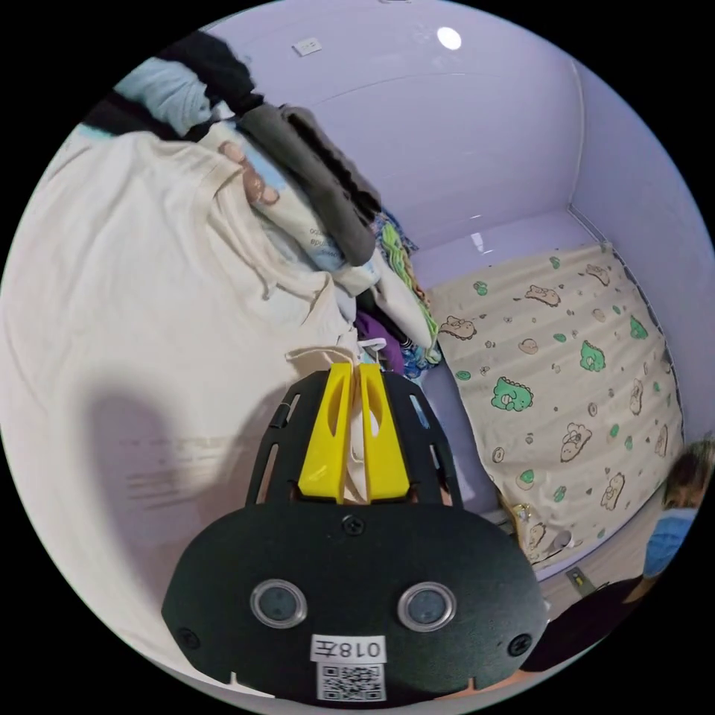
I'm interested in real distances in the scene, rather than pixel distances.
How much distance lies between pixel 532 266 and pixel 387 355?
4.504ft

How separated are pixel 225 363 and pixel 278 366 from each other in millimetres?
54

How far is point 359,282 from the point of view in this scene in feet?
1.181

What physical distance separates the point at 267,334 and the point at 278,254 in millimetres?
101

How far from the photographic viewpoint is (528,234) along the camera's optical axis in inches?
45.30

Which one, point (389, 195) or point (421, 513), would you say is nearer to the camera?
point (421, 513)

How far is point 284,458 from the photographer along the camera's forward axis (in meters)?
0.070

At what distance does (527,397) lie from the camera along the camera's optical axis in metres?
0.918

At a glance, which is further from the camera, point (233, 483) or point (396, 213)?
point (396, 213)

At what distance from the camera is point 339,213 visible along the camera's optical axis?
220 millimetres

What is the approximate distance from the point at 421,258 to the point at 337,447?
5.475 ft

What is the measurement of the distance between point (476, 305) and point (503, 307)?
17.3cm

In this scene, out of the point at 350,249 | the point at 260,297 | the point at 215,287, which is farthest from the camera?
the point at 350,249

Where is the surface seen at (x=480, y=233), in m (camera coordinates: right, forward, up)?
(0.972, 1.332, 1.052)

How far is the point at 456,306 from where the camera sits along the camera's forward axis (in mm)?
1221

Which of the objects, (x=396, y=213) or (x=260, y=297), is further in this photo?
(x=396, y=213)

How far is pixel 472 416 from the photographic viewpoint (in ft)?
3.321

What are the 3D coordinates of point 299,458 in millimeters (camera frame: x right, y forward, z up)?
(-22, 70, -34)

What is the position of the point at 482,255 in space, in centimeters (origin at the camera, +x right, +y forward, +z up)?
(90.6, 127.2, 79.8)

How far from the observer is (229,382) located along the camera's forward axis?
0.117m

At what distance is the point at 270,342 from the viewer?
17.1cm

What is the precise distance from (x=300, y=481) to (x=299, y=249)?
0.278 m

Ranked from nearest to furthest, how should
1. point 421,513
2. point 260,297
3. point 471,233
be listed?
point 421,513 < point 260,297 < point 471,233
